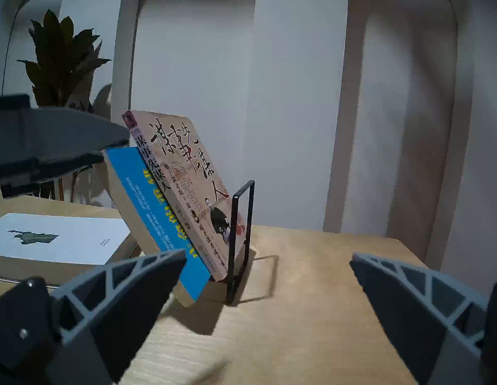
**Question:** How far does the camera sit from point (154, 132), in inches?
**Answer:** Its depth is about 11.5 inches.

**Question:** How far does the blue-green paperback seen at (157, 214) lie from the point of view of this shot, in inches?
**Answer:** It's roughly 10.0 inches from the lens.

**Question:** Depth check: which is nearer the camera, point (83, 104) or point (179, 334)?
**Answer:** Pretty sure it's point (179, 334).

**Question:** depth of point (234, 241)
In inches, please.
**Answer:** The camera is 11.3 inches from point (234, 241).

